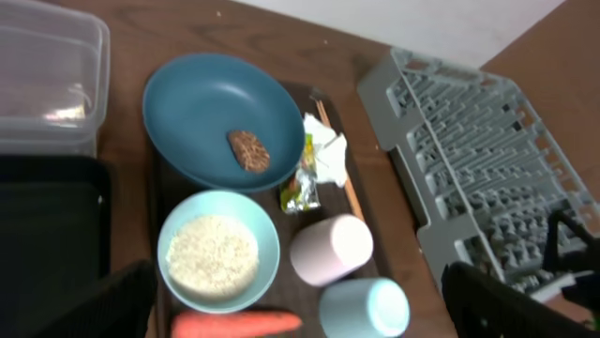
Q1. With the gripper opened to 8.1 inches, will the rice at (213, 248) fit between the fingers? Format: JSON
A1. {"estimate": true}

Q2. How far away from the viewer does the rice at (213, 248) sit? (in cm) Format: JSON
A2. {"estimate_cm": 32.5}

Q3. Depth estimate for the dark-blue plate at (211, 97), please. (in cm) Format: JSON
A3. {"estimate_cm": 42.2}

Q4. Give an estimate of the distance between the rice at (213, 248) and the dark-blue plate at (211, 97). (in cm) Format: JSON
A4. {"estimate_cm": 21.0}

